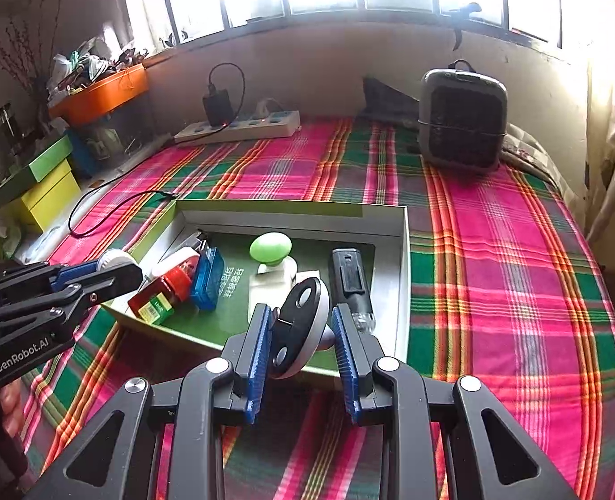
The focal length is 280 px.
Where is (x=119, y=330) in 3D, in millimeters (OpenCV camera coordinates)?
(-177, 78, 208)

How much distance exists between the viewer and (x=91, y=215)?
0.372 meters

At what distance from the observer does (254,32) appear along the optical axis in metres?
0.416

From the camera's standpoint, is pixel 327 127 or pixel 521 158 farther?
pixel 327 127

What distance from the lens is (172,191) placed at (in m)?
0.373

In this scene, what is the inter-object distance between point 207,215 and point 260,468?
249 millimetres

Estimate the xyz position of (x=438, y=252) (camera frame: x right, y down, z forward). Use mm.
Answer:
(120, 2, 232)

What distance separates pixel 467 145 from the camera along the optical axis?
28.9 cm

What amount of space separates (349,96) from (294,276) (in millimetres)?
421

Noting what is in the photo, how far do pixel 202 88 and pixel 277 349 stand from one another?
626 mm

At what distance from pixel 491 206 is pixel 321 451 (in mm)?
303

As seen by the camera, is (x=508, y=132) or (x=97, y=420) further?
(x=508, y=132)

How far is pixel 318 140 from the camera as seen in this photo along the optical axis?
427 millimetres

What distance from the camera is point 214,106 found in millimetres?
454

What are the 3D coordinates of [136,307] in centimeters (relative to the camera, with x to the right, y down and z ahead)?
(-13.5, 4.7, 18.4)

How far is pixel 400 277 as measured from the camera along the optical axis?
0.214 meters

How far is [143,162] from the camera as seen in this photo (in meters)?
0.498

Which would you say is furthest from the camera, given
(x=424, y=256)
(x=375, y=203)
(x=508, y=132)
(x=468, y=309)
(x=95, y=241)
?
(x=508, y=132)

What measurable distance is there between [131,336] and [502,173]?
494 millimetres

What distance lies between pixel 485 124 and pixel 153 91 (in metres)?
0.719

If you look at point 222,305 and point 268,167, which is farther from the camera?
point 268,167

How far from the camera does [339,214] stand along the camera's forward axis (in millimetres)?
244

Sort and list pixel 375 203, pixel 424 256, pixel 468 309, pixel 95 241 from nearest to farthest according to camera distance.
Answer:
pixel 468 309 → pixel 424 256 → pixel 375 203 → pixel 95 241
